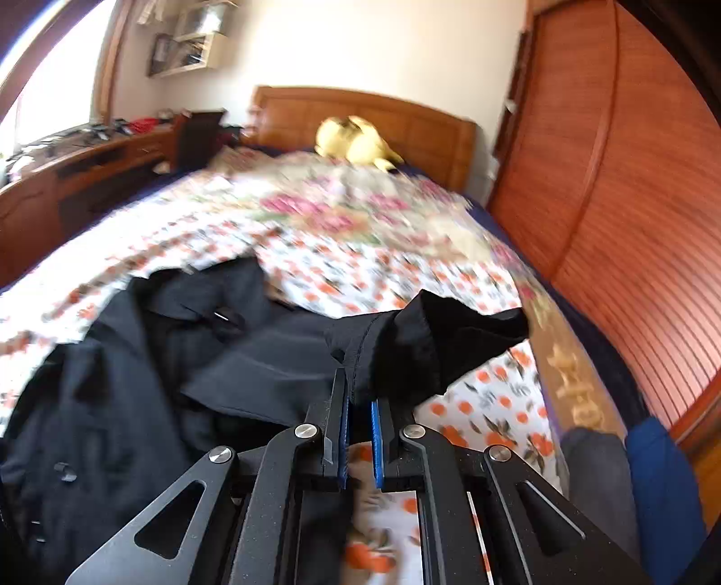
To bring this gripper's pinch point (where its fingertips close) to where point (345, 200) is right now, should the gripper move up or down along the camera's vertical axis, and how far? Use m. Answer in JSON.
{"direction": "up", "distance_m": 0.441}

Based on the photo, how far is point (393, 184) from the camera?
1257 millimetres

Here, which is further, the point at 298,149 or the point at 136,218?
the point at 298,149

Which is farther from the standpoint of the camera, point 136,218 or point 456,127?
point 456,127

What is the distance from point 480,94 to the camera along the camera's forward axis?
49.19 inches

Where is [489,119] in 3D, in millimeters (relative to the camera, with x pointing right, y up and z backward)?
(807, 1185, -1338)

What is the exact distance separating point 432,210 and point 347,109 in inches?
38.71

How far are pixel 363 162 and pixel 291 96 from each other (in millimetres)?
715

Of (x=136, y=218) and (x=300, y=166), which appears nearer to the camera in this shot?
(x=136, y=218)

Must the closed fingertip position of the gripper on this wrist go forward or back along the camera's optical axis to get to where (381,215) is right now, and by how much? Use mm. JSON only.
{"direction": "forward", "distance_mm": 782}

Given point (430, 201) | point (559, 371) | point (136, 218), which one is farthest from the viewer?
point (430, 201)

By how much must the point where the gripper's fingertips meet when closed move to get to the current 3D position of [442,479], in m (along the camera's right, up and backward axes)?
(0.018, -0.003, 0.076)

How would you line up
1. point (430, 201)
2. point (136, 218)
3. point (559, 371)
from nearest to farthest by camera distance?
point (559, 371)
point (136, 218)
point (430, 201)

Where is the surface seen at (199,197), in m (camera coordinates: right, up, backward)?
(-0.589, 0.407, -0.855)

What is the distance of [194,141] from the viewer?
1.034 m

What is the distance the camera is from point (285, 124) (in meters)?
1.460

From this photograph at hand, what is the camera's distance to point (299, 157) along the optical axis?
1.364 meters

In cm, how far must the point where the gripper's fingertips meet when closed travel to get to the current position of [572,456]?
26.3

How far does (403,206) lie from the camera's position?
1.041 metres

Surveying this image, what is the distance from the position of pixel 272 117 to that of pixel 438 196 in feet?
3.862

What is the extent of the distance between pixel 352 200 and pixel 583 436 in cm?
101.4

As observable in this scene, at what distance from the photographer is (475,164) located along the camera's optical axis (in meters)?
1.526

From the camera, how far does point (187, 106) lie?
4.749 ft

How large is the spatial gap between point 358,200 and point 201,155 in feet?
3.031

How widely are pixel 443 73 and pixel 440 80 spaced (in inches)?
2.34

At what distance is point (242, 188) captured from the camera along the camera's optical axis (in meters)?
0.978

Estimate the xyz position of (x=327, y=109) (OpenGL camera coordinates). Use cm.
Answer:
(-20.0, 122.1, -141.0)
